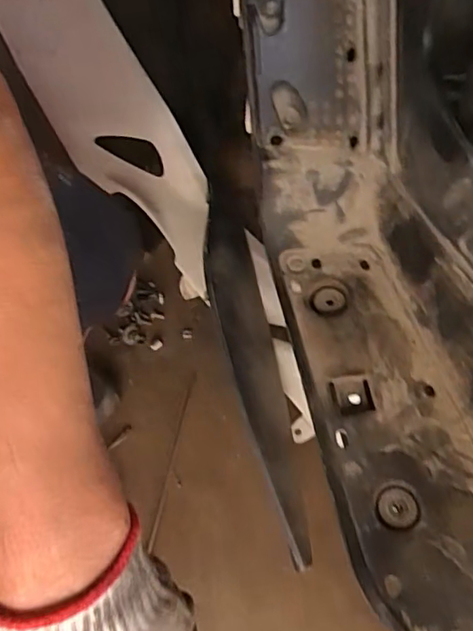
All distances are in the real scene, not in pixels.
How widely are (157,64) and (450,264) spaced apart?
660 millimetres

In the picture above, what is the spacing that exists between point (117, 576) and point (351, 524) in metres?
0.18

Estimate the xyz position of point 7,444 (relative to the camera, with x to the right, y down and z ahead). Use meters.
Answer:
(-0.090, 0.050, 0.211)

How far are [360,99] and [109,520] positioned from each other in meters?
0.34

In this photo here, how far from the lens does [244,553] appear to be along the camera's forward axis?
0.67 metres

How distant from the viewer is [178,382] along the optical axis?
0.70 metres

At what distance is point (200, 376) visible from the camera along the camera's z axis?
2.310ft

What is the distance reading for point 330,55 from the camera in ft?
1.30

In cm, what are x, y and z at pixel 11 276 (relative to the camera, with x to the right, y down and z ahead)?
(-9.5, -1.7, 22.4)

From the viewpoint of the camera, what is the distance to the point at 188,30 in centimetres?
84.6

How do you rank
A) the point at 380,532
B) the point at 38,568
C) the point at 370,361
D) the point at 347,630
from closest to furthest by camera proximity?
the point at 38,568 < the point at 380,532 < the point at 370,361 < the point at 347,630

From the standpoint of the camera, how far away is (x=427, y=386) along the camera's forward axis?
1.316 ft

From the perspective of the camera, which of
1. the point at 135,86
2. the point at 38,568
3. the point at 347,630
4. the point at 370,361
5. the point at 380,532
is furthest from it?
the point at 135,86

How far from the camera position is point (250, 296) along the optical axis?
616 mm

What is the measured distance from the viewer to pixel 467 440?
0.38m

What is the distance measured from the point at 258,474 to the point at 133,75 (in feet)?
1.86

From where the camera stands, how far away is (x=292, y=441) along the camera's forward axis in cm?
64.0

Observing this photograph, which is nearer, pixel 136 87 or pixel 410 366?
pixel 410 366

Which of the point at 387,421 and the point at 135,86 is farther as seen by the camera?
the point at 135,86

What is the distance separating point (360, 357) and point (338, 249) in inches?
3.77

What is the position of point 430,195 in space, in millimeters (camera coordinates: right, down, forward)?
(134, -83, 378)

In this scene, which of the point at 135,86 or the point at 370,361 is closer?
the point at 370,361

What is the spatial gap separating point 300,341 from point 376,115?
0.596 ft
